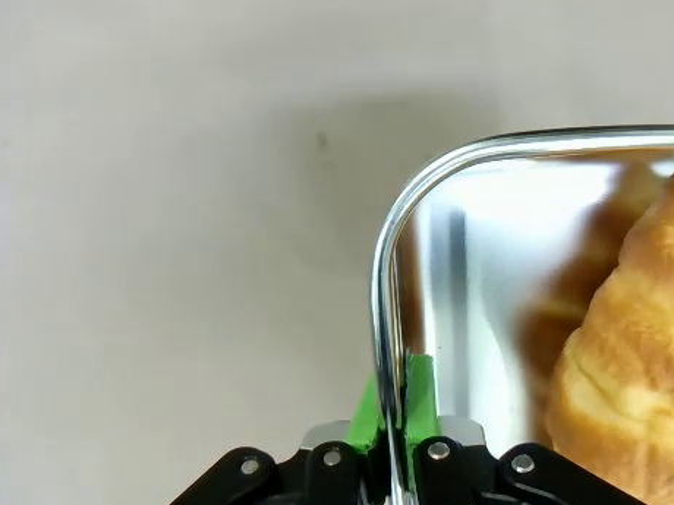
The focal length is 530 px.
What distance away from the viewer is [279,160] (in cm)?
27.5

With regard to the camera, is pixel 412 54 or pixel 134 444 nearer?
pixel 412 54

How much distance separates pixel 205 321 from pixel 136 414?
0.275ft

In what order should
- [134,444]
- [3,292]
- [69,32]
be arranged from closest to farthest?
1. [69,32]
2. [3,292]
3. [134,444]

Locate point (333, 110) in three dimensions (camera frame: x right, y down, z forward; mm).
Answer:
(-3, -74, 270)

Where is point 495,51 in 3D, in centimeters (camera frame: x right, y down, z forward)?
(8.4, -10.8, 26.4)

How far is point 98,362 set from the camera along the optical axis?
0.302 meters

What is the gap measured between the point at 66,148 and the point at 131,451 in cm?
19.5

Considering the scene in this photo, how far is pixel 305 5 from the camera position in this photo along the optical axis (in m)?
0.257

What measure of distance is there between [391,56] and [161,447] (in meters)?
0.274

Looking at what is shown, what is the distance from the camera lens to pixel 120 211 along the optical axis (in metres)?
0.281

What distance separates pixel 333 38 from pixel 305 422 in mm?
221

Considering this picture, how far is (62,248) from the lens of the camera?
28.5 centimetres

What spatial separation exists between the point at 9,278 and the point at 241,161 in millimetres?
168

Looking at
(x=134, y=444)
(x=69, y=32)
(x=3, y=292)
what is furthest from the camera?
(x=134, y=444)

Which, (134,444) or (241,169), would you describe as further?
(134,444)

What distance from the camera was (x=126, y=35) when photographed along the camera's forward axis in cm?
25.9

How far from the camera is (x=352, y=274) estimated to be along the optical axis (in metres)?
0.290

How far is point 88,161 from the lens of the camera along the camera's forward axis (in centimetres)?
27.4

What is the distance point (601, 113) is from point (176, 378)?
29.4cm

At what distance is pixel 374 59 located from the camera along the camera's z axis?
0.264 meters

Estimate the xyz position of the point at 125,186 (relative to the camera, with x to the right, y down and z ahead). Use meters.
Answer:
(-0.118, -0.035, 0.277)

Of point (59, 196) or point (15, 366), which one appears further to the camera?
point (15, 366)
